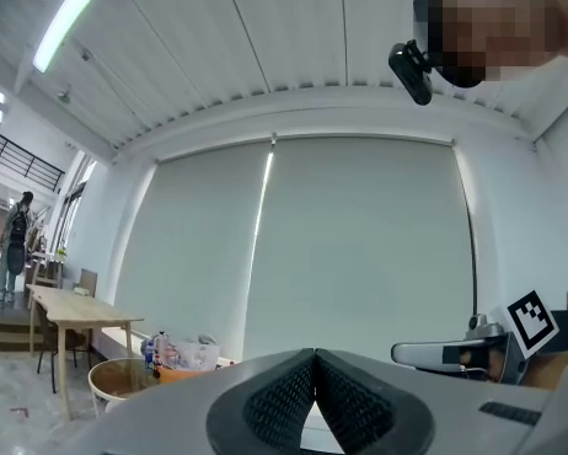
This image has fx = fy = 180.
Relative to the camera, pixel (256, 196) sits at a depth of 1.7 m.
Along the camera's viewing axis, pixel (283, 91) is 1.7 m out.
Relative to the camera, pixel (408, 192) sits at a depth of 1.3 m.
Looking through the camera, pixel (465, 135) is about 1.2 m away.
Pixel (176, 354) lies at roughly 1.2 m from the camera.
